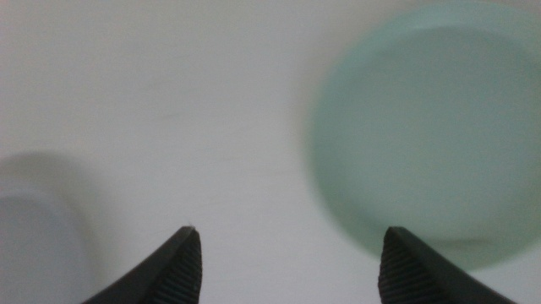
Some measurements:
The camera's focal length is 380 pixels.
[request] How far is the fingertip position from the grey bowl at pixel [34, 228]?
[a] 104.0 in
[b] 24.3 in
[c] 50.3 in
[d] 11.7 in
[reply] d
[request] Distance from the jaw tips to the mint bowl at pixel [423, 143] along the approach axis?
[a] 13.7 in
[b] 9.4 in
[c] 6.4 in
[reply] c
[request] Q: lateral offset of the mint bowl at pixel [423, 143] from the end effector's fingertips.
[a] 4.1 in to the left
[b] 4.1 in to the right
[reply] b
